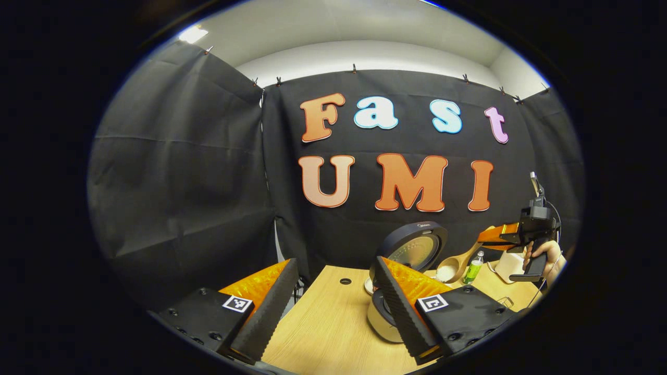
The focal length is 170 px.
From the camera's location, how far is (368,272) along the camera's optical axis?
809 mm

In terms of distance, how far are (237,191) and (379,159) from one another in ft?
2.490

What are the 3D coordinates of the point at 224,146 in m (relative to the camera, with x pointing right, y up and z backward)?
(-0.543, 0.249, -0.683)

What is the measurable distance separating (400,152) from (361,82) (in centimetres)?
56.9

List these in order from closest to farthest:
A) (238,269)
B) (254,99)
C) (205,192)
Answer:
(205,192), (238,269), (254,99)

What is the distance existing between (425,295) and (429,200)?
808mm

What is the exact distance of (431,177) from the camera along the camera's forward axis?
742 mm

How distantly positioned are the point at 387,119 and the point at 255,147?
81.3 centimetres

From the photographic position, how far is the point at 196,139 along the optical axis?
19.67 inches

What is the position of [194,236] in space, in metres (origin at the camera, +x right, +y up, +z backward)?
(-0.540, -0.205, -0.459)

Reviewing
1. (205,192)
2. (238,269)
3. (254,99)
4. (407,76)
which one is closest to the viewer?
(205,192)

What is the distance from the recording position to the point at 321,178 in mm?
940

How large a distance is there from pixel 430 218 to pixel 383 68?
1.092 meters

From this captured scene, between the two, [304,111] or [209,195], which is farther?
[304,111]

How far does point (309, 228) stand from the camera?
1.052 metres

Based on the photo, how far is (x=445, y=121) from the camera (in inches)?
27.19

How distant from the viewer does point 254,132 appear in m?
0.935

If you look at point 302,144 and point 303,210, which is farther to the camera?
point 303,210

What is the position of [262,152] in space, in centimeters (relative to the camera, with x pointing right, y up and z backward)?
(-47.3, 28.1, -102.1)

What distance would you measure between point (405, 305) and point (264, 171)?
110.8 cm

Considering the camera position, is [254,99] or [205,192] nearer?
[205,192]

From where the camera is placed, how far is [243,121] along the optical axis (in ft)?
2.674

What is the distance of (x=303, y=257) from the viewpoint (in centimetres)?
110.7
